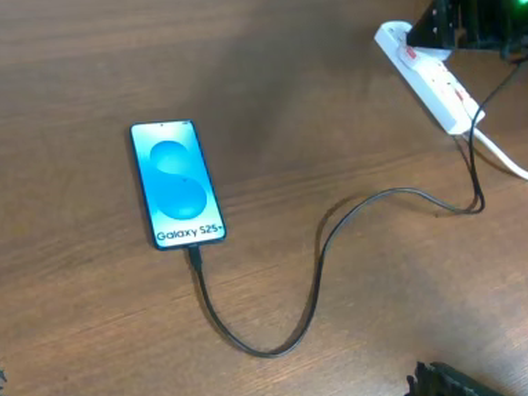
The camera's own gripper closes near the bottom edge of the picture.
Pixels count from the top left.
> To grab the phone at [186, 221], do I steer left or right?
From what I can see, left.
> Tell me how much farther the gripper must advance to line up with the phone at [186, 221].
34.6 centimeters.
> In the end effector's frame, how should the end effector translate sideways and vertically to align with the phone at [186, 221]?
Move the gripper 2.7 centimeters left and 12.9 centimeters down.
